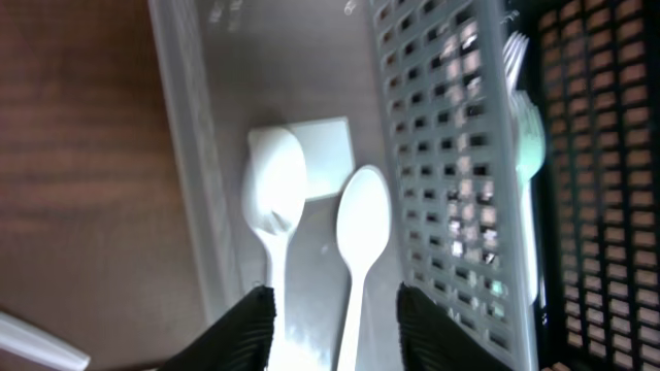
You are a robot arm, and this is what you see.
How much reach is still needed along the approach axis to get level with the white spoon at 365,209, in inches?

4.2 in.

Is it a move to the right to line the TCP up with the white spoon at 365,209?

Yep.

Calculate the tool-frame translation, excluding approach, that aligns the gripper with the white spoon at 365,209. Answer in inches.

Right: 0.8 in; down: 1.2 in.

